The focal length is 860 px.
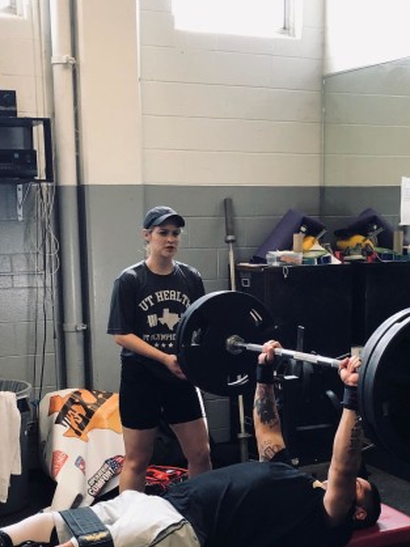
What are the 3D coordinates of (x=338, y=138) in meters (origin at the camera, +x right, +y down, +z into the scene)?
(0.80, -0.80, 5.19)

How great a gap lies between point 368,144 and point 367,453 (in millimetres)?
1757

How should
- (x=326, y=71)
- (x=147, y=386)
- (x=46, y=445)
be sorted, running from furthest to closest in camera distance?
(x=326, y=71)
(x=46, y=445)
(x=147, y=386)

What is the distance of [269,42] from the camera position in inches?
204

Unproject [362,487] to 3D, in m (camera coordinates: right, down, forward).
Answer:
(0.48, 0.65, 2.53)

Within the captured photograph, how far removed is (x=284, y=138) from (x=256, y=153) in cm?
22

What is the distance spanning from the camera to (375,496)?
256 cm

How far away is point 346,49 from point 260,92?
551 millimetres

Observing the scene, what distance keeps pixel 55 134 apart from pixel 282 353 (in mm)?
2299

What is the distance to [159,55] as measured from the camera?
16.1 feet

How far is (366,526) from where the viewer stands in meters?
2.52

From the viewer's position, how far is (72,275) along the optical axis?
4699 mm

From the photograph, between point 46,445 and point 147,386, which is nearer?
point 147,386

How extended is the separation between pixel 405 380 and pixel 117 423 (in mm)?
2678

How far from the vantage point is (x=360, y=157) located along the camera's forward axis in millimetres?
5017

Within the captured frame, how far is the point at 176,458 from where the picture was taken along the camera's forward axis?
15.1ft

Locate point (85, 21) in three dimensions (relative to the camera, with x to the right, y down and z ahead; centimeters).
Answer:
(-60, -128, 463)

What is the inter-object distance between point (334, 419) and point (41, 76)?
248cm

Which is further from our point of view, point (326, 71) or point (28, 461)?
point (326, 71)

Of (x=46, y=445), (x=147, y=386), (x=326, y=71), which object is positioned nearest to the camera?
(x=147, y=386)

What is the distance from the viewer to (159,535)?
2.24 metres

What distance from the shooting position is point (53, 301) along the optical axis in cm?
474
